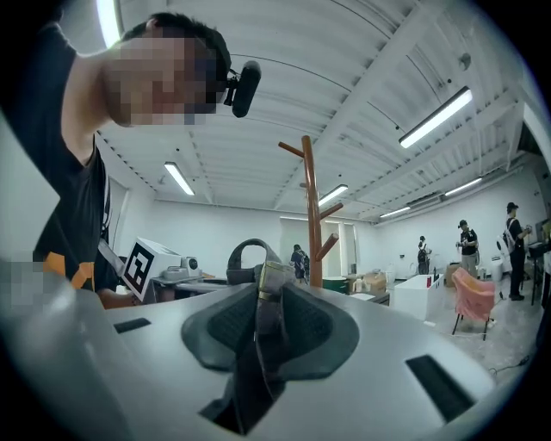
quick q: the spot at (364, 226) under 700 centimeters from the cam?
Yes

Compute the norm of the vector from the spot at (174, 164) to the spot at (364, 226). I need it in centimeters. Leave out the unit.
606.0

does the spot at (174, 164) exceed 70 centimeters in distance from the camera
Yes

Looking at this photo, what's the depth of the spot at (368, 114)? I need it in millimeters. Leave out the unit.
1226

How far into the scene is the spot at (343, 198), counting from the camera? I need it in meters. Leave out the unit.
3.659

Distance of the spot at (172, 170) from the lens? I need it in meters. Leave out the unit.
1.662

